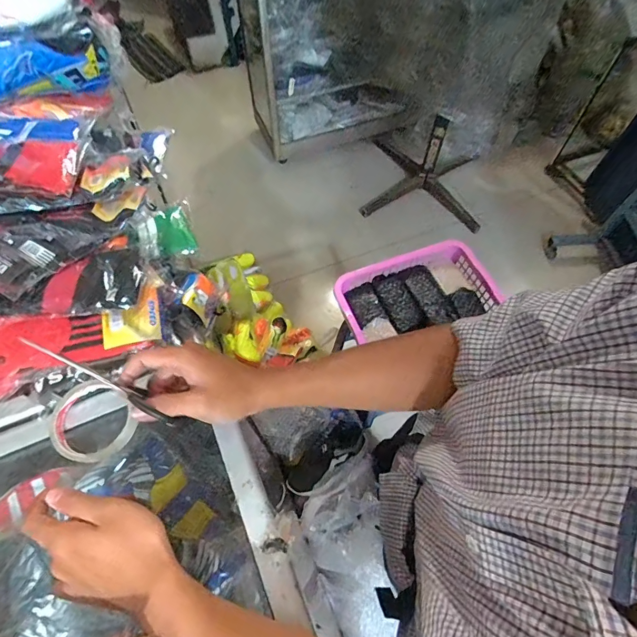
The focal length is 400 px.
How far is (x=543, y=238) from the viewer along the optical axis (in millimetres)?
1881

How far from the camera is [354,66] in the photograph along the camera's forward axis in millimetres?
1965

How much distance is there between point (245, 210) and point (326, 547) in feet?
6.066

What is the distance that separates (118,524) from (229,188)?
2.132 m

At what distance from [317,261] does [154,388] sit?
4.948 feet

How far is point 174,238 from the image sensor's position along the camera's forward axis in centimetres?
56.1

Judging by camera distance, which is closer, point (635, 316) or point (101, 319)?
point (635, 316)

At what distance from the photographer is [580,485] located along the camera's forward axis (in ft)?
0.737

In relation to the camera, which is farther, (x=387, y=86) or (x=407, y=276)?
(x=387, y=86)

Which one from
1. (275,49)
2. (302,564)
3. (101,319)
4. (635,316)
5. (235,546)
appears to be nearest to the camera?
(635,316)

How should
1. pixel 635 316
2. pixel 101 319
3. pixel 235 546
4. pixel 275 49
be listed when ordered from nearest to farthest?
pixel 635 316
pixel 235 546
pixel 101 319
pixel 275 49

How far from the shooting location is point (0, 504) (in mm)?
499

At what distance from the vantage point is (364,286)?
111.8 cm

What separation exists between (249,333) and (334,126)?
1.452 metres

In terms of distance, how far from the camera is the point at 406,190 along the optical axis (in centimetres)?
201.2

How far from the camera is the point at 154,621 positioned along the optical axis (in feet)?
1.021

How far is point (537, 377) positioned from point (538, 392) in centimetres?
1.1

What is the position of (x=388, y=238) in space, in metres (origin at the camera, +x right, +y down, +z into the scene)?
(0.342, -0.394, 1.941)

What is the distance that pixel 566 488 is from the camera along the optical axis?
0.230 meters

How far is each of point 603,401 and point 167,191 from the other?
242.8 centimetres

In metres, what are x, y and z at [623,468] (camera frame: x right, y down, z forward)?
(0.161, 0.080, 0.209)

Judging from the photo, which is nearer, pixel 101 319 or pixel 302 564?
pixel 101 319

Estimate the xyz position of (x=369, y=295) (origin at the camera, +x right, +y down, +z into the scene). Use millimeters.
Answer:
(144, -66, 1108)
